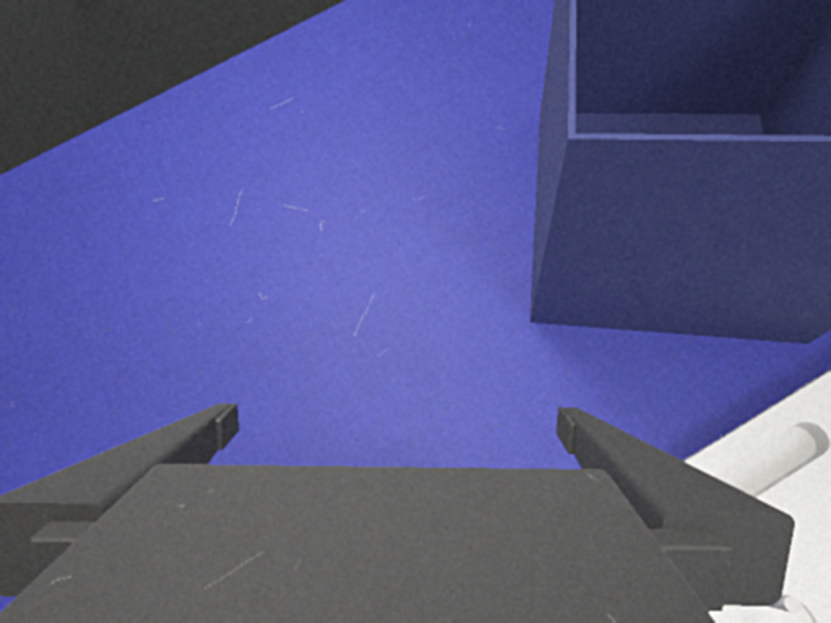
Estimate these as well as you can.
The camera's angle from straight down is 26 degrees.
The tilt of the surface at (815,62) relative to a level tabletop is 90 degrees.
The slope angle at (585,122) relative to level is 1 degree.
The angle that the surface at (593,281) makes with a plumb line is 0 degrees.
